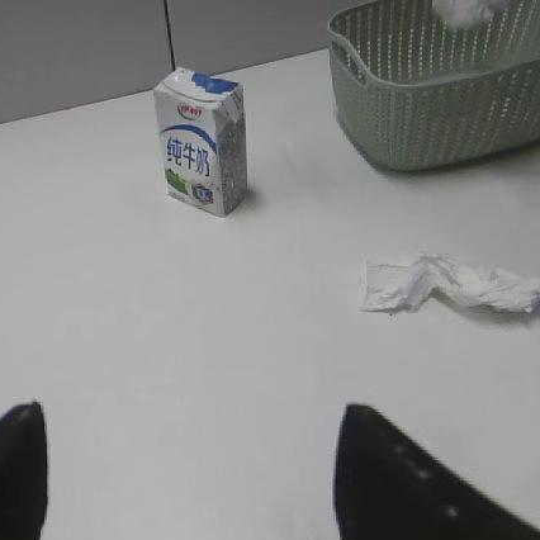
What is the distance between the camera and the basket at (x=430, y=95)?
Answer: about 18.9 inches
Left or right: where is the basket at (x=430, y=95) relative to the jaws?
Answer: right
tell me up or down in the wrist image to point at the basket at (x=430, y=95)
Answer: up
